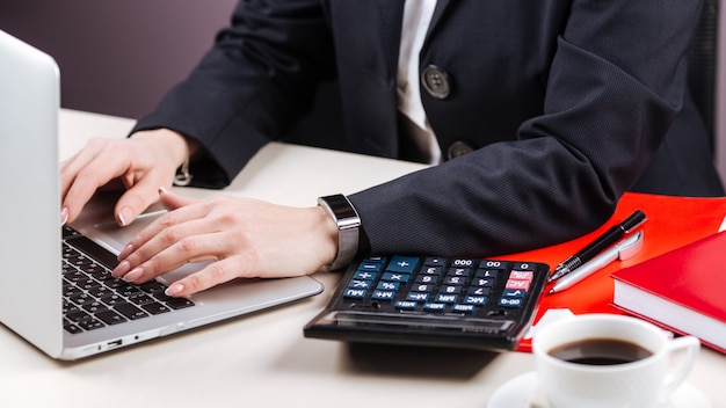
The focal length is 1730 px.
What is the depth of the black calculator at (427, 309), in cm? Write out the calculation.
Endpoints: (304, 335), (548, 267)
Physical size ≈ 18.2 cm
Size in the image = √((548 − 304)² + (335 − 267)²) = 253 px
Distance = focal length × physical size / size in the image = 1730 × 18.2 / 253 = 124.5 cm
